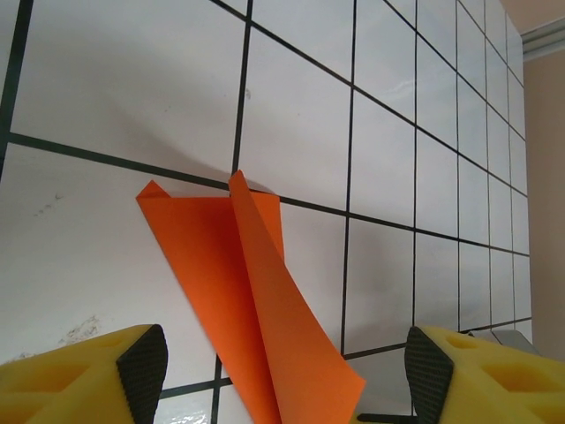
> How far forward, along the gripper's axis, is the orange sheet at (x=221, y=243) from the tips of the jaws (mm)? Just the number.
85
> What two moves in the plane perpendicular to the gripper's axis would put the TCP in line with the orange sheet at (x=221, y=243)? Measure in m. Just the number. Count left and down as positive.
(+0.033, +0.021)
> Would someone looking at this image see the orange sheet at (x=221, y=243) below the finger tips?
no
